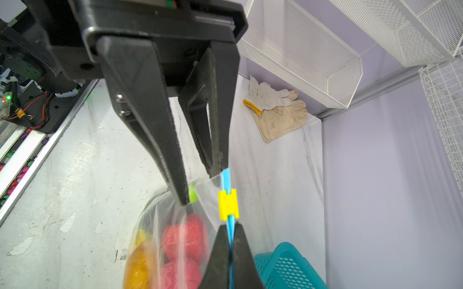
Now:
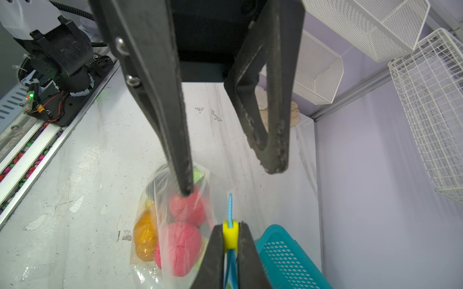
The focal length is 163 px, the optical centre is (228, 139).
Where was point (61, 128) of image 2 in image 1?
[46, 135]
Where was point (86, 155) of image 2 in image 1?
[77, 167]
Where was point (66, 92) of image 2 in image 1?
[51, 92]
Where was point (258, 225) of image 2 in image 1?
[264, 235]
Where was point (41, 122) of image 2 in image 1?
[23, 128]
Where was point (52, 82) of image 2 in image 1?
[33, 81]
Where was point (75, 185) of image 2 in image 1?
[65, 201]
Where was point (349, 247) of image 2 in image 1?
[356, 258]
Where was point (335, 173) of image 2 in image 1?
[342, 178]
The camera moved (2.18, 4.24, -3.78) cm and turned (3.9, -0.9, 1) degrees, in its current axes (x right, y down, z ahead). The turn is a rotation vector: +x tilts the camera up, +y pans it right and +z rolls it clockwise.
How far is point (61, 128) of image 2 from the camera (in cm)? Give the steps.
Same point in image 1: (46, 135)
Lens distortion: small
Corrected for the turn = (46, 135) rotated by (-3.9, 0.9, -1) degrees = (51, 149)
Disparity in y = 149 - 128 = 21 px
Pixels from centre = 149 - 139 = 10 px
Depth = (focal length · move down - pixels from centre · move ahead) / disparity = (163 · 4.24 - 10 · (-3.78)) / 21 = (691.12 - (-37.8)) / 21 = 728.92 / 21 = 34.7 cm
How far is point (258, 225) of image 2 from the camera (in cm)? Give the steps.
Same point in image 1: (264, 235)
Lens distortion: small, but non-square pixels can throw off triangulation
Estimated depth ≈ 44.1 cm
